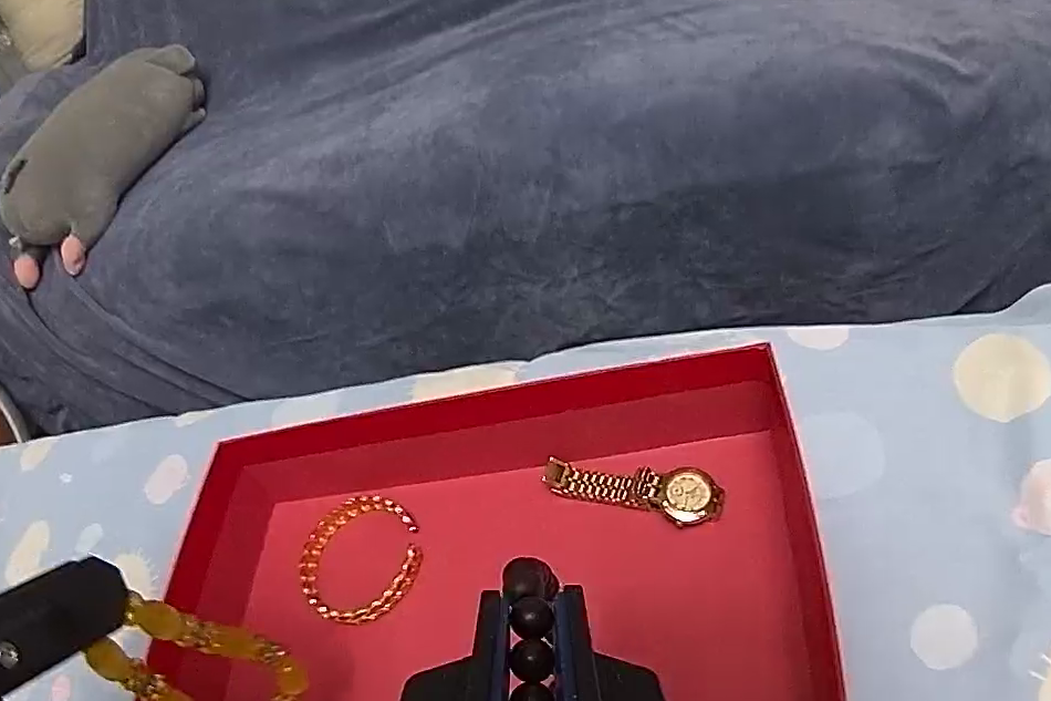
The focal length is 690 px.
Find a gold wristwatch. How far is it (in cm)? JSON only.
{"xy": [686, 496], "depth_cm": 24.6}
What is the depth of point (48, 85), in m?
1.001
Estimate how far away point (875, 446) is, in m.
0.242
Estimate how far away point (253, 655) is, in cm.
19.6
